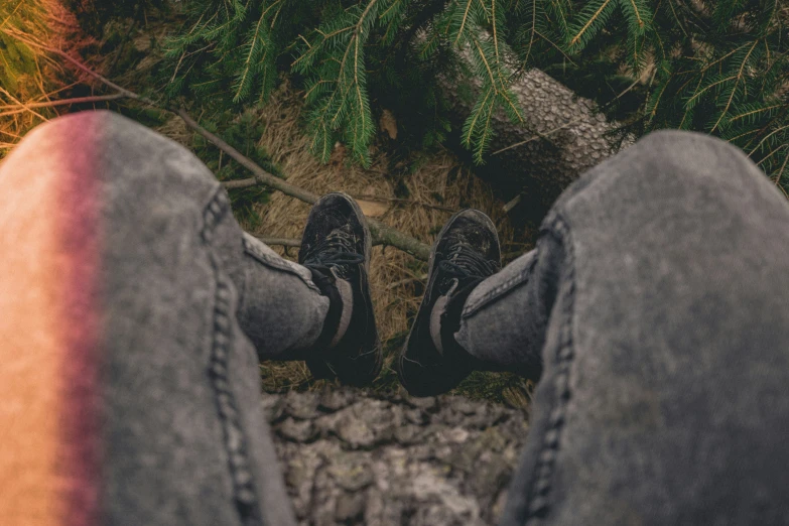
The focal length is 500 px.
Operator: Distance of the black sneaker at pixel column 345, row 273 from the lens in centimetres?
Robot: 65.3 cm
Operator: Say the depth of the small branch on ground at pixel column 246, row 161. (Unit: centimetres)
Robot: 84.4 cm
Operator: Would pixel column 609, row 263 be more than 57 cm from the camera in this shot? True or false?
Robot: false
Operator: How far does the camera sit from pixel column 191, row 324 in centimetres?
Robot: 33.9 cm
